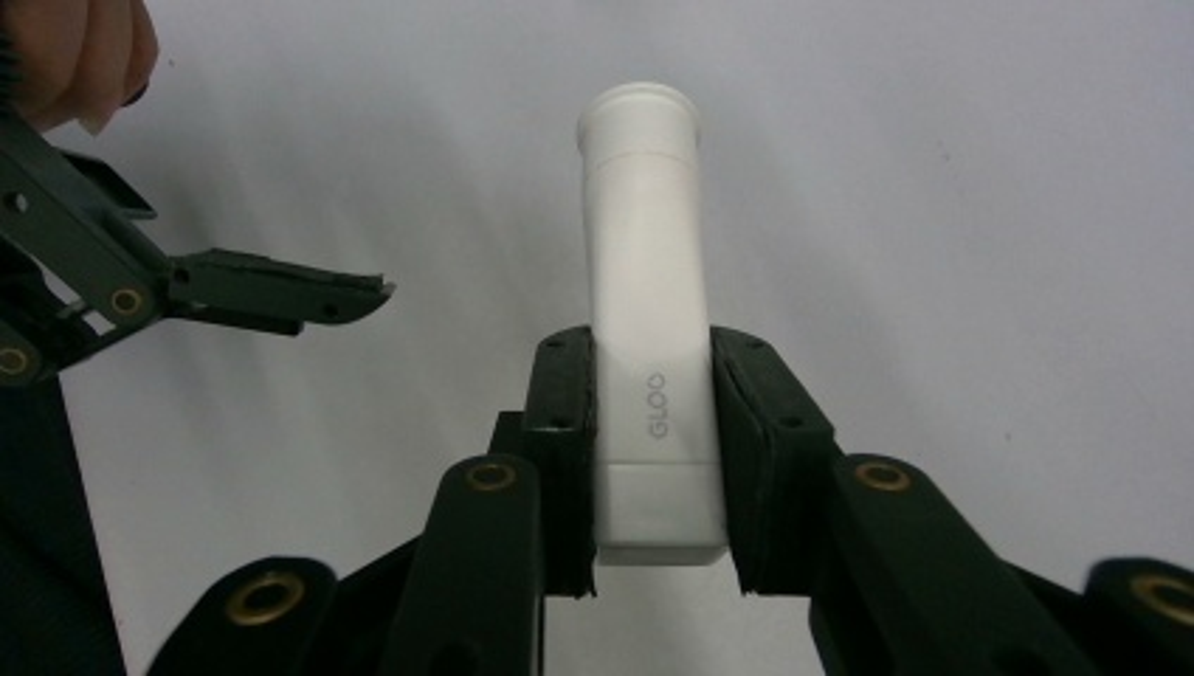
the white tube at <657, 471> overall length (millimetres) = 74
